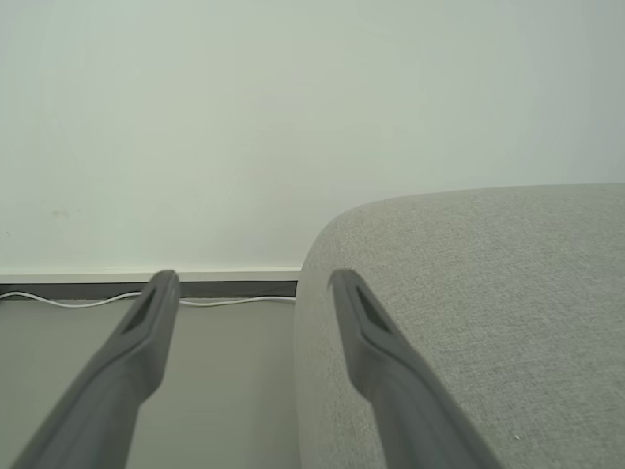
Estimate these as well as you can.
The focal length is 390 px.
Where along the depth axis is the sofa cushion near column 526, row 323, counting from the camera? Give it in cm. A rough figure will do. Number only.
23
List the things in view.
Pale wall, skirting trim, white cable, grey floor, grey fabric furniture, gripper fingers
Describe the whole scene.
Two grey gripper fingers reach in from the bottom of the view, with nothing visible between them. A rounded piece of furniture covered in light grey fabric fills the lower right, in front of a plain pale wall. On the left is a smooth grey floor, with a white cable running along the base of the wall.
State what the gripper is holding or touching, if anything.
Nothing visible between the fingers
